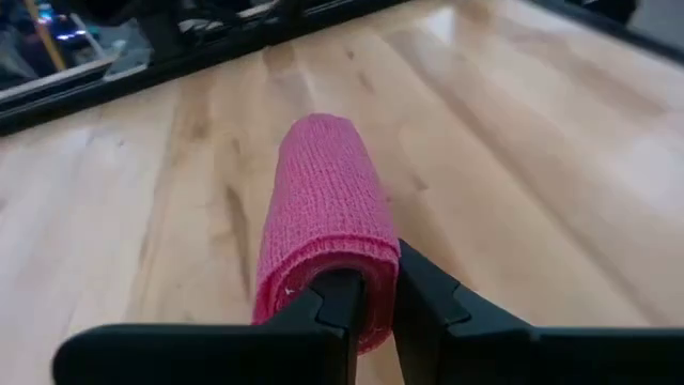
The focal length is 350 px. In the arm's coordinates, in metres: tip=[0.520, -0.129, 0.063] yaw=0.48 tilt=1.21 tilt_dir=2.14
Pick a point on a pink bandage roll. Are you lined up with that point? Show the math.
Pink bandage roll: pixel (328, 231)
Where the gripper would land, going straight down: (376, 256)
Offset right in the picture ≈ -0.008 m
Offset up in the picture ≈ -0.011 m, ignoring height (the point only appears above the landing spot because of the viewpoint)
Picture right, in the arm's axes = (cos(yaw), sin(yaw)) = (cos(0.48), sin(0.48)) = (0.887, 0.462)
Picture up, in the arm's axes = (-sin(yaw), cos(yaw)) = (-0.462, 0.887)
Move = offset right · picture right + offset up · picture up = -0.008 · (0.887, 0.462) + (-0.011) · (-0.462, 0.887) = (-0.002, -0.013) m
Target = tip + move = (0.520, -0.129) + (-0.002, -0.013) = (0.518, -0.142) m
Length of the move = √((-0.002)² + (-0.013)²) = 0.013 m
Lined up (within 0.02 m)? 0.013 < 0.02, so yes
